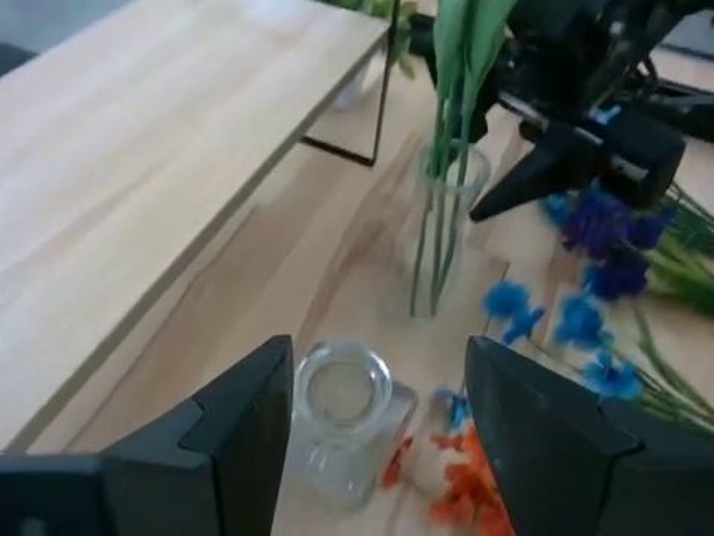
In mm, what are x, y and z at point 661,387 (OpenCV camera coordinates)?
(224, 88, 361)

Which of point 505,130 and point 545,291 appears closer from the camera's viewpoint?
point 545,291

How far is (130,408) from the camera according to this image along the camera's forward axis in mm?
326

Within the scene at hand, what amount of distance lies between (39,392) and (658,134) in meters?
0.33

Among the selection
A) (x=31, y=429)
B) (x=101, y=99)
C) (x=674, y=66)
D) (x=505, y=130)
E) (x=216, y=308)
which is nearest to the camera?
(x=31, y=429)

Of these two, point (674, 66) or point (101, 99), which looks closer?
point (101, 99)

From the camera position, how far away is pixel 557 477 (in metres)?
0.07

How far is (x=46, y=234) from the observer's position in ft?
0.75

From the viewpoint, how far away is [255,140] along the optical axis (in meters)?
0.28

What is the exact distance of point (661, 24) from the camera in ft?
0.99

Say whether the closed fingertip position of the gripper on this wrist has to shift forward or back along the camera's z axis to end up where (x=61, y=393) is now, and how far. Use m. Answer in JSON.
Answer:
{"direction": "forward", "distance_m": 0.077}

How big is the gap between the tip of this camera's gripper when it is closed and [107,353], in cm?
14.8

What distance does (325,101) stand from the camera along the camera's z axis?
31.8 cm

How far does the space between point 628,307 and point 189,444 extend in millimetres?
427

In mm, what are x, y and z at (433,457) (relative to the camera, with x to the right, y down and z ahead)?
(51, 127, 323)

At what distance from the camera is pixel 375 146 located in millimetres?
475

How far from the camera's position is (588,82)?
0.966ft

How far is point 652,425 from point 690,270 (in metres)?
0.41

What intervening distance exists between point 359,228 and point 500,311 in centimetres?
14.4

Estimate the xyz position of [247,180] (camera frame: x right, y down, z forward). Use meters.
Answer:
(-0.061, -0.048, 0.264)

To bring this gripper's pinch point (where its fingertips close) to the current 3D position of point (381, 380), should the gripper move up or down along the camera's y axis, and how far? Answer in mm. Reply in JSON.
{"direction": "down", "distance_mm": 31}

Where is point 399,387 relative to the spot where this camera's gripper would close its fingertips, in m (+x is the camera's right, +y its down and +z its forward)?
(0.017, 0.044, 0.148)

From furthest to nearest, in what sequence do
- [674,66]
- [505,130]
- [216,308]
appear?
[674,66], [505,130], [216,308]

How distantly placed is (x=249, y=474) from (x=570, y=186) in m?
0.30

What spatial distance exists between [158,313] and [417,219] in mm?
241

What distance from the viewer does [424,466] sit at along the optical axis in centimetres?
31.9

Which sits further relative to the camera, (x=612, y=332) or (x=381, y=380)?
(x=612, y=332)
